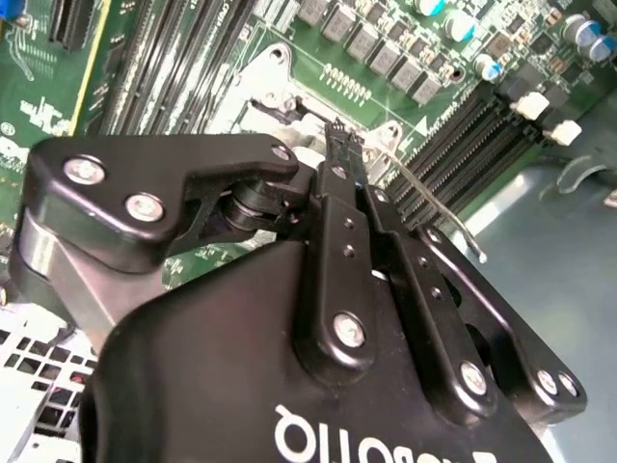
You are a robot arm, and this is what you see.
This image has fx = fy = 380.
**Question:** How far from the camera would you say the spot at (276, 61) is?
A) 25.1 centimeters
B) 8.1 centimeters
C) 44.3 centimeters
D) 14.2 centimeters
**Answer:** D

**Question:** How far into the scene is the spot at (289, 256), counting from the camera?
A) 8.9 centimeters
B) 12.8 centimeters
**Answer:** A

**Question:** how far behind the spot at (228, 147), depth-wise, is the spot at (41, 314)?
A) 31.9 centimeters
B) 14.6 centimeters
**Answer:** B

**Question:** I want to know how far the spot at (269, 105) is from the spot at (235, 238).
A) 10.9 centimeters
B) 6.2 centimeters
**Answer:** B

**Question:** The spot at (235, 238) and the spot at (269, 105): which is further from the camera?
A) the spot at (269, 105)
B) the spot at (235, 238)
**Answer:** A

**Question:** Camera-to-spot at (315, 315) range?
A) 6.8 centimeters
B) 4.1 centimeters
**Answer:** A

**Question:** Any idea how far the spot at (315, 315) is from the spot at (276, 61)?
A) 10.8 centimeters
B) 5.5 centimeters
**Answer:** A

**Question:** what is distance between the spot at (228, 147) and the spot at (41, 314)
A) 68.3 centimeters
B) 47.4 centimeters
C) 32.8 centimeters
D) 22.8 centimeters
**Answer:** D

